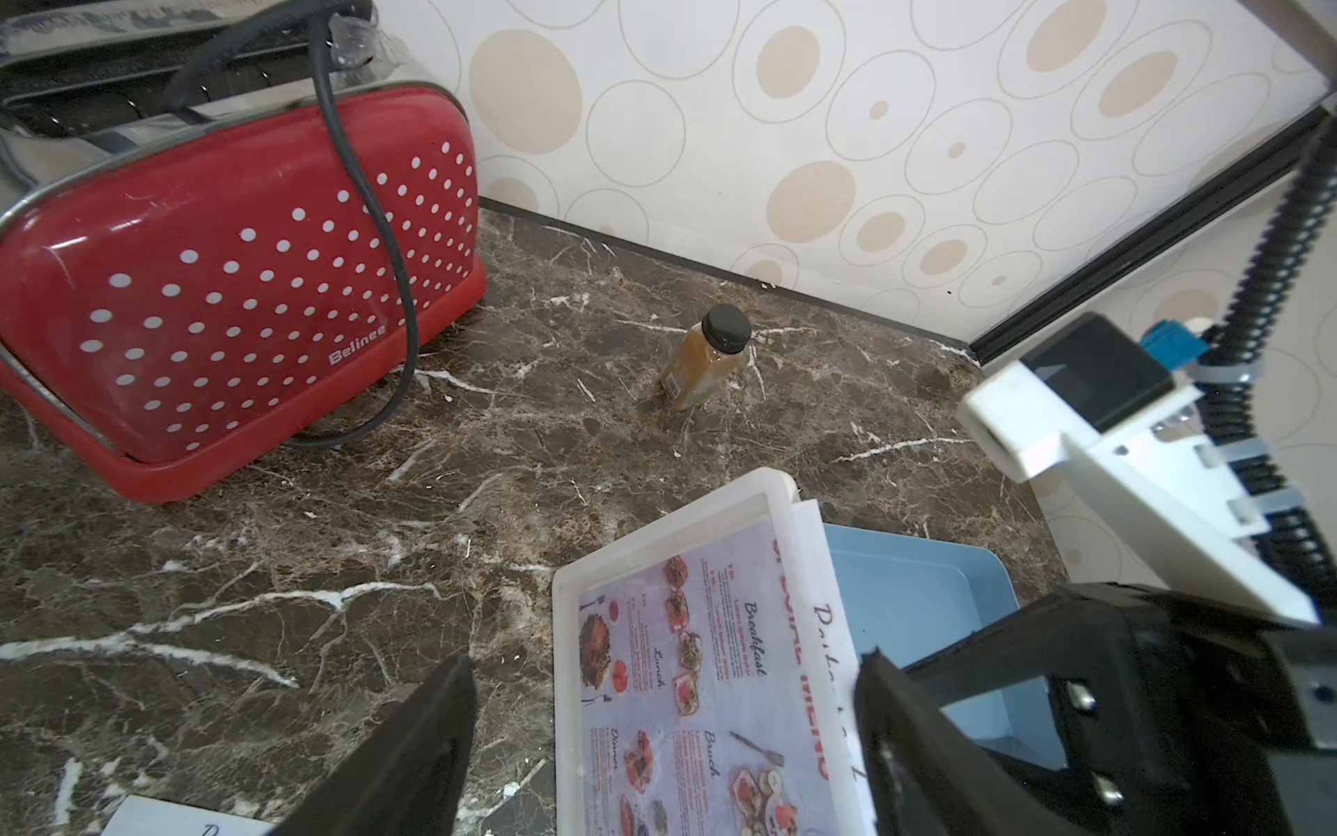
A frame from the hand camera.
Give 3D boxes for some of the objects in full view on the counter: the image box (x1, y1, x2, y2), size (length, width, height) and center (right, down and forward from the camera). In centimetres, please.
1. spice bottle: [662, 304, 752, 410]; [4.4, 4.1, 10.7]; [3.2, -4.5, 43.9] cm

